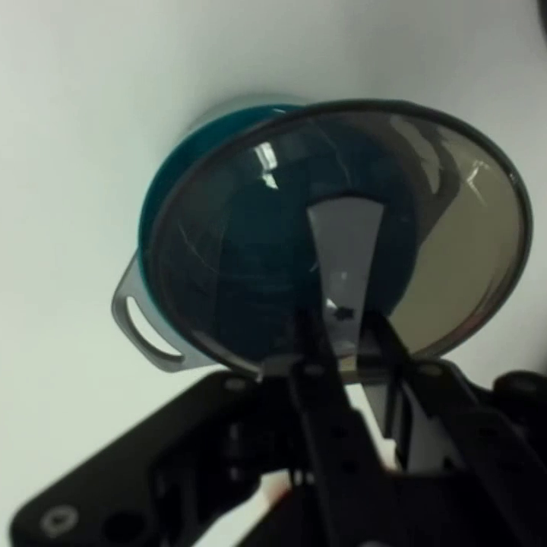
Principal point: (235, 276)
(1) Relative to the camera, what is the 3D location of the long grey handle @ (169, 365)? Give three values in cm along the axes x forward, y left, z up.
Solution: (24.6, 2.9, -4.0)
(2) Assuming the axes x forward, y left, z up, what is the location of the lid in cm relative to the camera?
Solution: (16.3, -3.3, 1.8)
